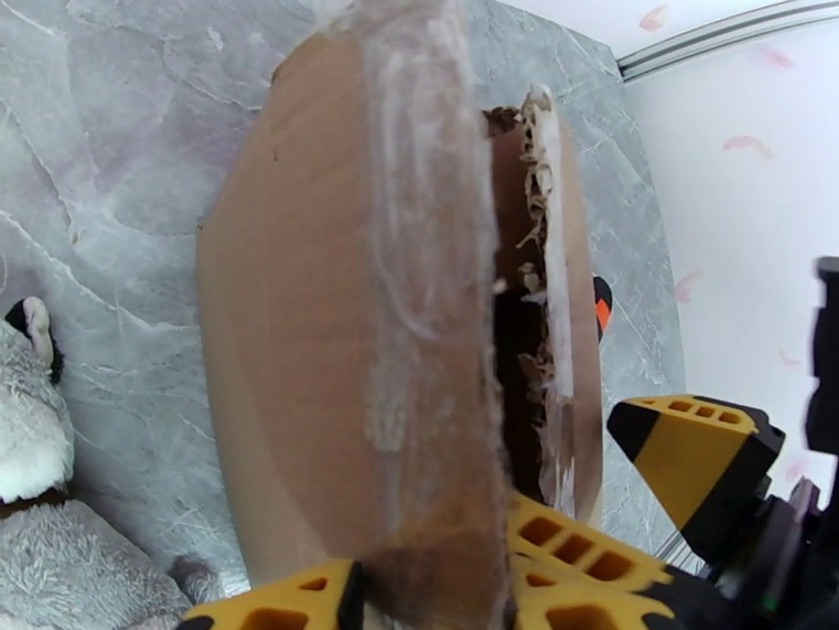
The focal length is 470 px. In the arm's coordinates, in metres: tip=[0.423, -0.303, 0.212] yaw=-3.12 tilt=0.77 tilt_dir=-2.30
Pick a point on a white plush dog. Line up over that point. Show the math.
White plush dog: at (87, 604)
Spot straight below the gripper: (243, 441)
Gap right in the image ≈ -0.098 m
Gap up in the image ≈ -0.055 m
Image right, in the arm's axes = (cos(yaw), sin(yaw)) = (cos(-3.12), sin(-3.12)) = (-1.000, -0.022)
Image up, in the arm's axes = (-sin(yaw), cos(yaw)) = (0.022, -1.000)
Move = gap right × image right + gap up × image up = -0.098 × (-1.000, -0.022) + (-0.055) × (0.022, -1.000) = (0.097, 0.057) m
Goal = tip + move = (0.423, -0.303) + (0.097, 0.057) = (0.520, -0.246) m
Distance to move = √(0.097² + 0.057²) = 0.113 m
Lined up before moving (within 0.02 m)? 0.113 ≥ 0.02, so no
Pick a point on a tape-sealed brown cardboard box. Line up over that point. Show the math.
Tape-sealed brown cardboard box: at (365, 373)
Spot straight below the gripper: (243, 441)
Gap right in the image ≈ -0.022 m, ignoring height (the point only appears right of the landing spot because of the viewpoint)
Gap up in the image ≈ 0.042 m
Image right, in the arm's axes = (cos(yaw), sin(yaw)) = (cos(-3.12), sin(-3.12)) = (-1.000, -0.022)
Image up, in the arm's axes = (-sin(yaw), cos(yaw)) = (0.022, -1.000)
Move = gap right × image right + gap up × image up = -0.022 × (-1.000, -0.022) + 0.042 × (0.022, -1.000) = (0.023, -0.042) m
Goal = tip + move = (0.423, -0.303) + (0.023, -0.042) = (0.446, -0.345) m
Distance to move = √(0.023² + (-0.042)²) = 0.048 m
Lined up before moving (within 0.02 m)? 0.048 ≥ 0.02, so no
